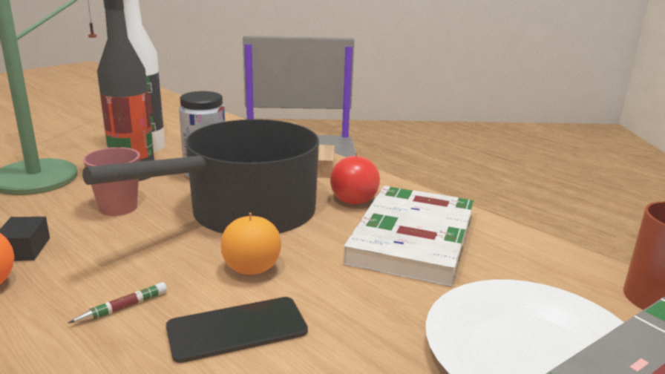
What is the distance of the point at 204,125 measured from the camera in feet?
3.197

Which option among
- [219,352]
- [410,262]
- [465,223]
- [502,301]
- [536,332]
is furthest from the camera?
[465,223]

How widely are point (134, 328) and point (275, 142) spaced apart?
428 mm

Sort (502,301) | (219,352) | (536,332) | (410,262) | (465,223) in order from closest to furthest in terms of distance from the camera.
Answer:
(219,352) < (536,332) < (502,301) < (410,262) < (465,223)

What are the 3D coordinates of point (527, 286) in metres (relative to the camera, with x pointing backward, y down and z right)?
(-0.717, 0.121, 0.238)

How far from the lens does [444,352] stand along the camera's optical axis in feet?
1.974

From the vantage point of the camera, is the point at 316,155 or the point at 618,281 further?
the point at 316,155

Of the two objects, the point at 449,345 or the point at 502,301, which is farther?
the point at 502,301

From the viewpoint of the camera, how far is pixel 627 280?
73.4cm

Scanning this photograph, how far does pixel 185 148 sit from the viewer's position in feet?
3.286

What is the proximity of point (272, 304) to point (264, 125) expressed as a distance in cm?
38.3

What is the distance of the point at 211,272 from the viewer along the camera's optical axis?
757mm

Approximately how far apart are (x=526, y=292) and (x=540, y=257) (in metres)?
0.125

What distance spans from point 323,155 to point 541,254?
1.369 ft

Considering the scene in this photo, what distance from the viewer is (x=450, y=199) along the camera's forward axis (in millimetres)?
918

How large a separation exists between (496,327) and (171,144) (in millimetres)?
771

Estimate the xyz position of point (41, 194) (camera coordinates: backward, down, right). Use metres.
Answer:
(-0.953, 0.013, -0.472)

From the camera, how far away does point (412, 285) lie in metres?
0.745

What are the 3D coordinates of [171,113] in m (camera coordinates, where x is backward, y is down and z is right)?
(-1.378, -0.173, -0.379)

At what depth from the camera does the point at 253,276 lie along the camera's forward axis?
752 millimetres

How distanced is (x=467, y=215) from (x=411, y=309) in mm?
224

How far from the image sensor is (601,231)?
267.6 centimetres

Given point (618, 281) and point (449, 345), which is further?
point (618, 281)
